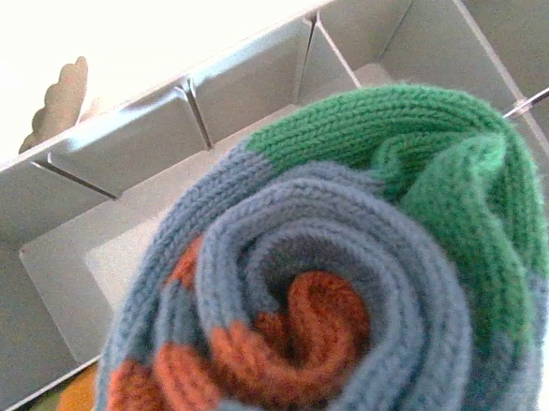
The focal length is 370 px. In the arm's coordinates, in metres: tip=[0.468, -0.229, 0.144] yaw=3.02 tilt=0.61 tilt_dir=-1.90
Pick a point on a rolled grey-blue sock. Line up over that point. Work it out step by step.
Rolled grey-blue sock: pixel (369, 281)
Going straight down, the gripper lands at: (270, 315)
Error right in the picture ≈ 0.007 m
Error up in the picture ≈ 0.020 m
Picture right, in the arm's axes = (cos(yaw), sin(yaw)) = (cos(3.02), sin(3.02)) = (-0.993, 0.121)
Picture up, in the arm's axes = (-sin(yaw), cos(yaw)) = (-0.121, -0.993)
Move = error right · picture right + error up · picture up = 0.007 · (-0.993, 0.121) + 0.020 · (-0.121, -0.993) = (-0.009, -0.019) m
Target = tip + move = (0.468, -0.229) + (-0.009, -0.019) = (0.459, -0.248) m
Distance to move = √((-0.009)² + (-0.019)²) = 0.021 m
Lined up before moving (within 0.02 m)? 0.021 ≥ 0.02, so no
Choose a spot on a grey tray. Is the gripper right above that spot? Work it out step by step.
Grey tray: pixel (247, 89)
Going straight down, the gripper lands at: (270, 315)
Error right in the picture ≈ -0.014 m
Error up in the picture ≈ 0.110 m
Picture right, in the arm's axes = (cos(yaw), sin(yaw)) = (cos(3.02), sin(3.02)) = (-0.993, 0.121)
Picture up, in the arm's axes = (-sin(yaw), cos(yaw)) = (-0.121, -0.993)
Move = error right · picture right + error up · picture up = -0.014 · (-0.993, 0.121) + 0.110 · (-0.121, -0.993) = (0.001, -0.111) m
Target = tip + move = (0.468, -0.229) + (0.001, -0.111) = (0.469, -0.340) m
Distance to move = √(0.001² + (-0.111)²) = 0.111 m
Lined up (within 0.02 m)? 0.111 ≥ 0.02, so no
